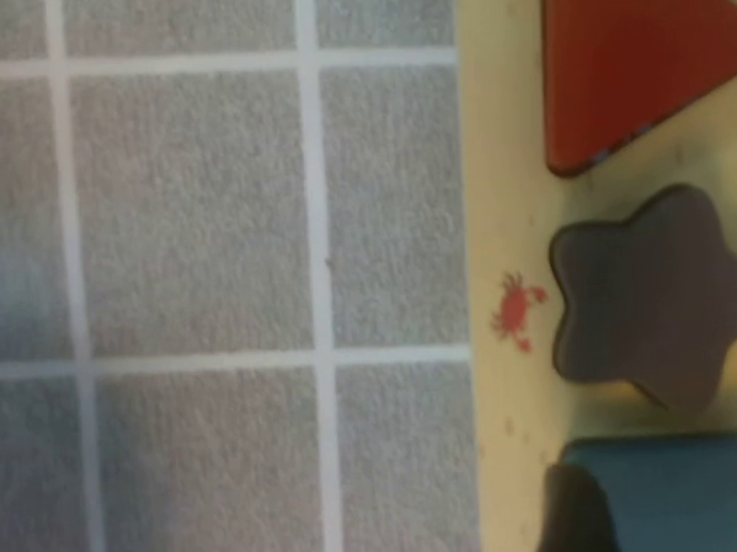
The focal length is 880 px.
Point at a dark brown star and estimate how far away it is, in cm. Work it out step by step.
Position in the image: (660, 297)
Endpoints: (662, 189), (668, 409)
Size in pixels = √((668 - 662)² + (409 - 189)²) = 220 px
True size ≈ 3.5 cm
Depth = focal length × true size / size in pixels = 880 × 3.5 / 220 = 14.0 cm
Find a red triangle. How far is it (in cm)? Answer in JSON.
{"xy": [646, 64], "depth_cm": 13.7}
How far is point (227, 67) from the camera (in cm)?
14.2
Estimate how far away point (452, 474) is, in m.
0.150
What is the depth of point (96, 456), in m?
0.148
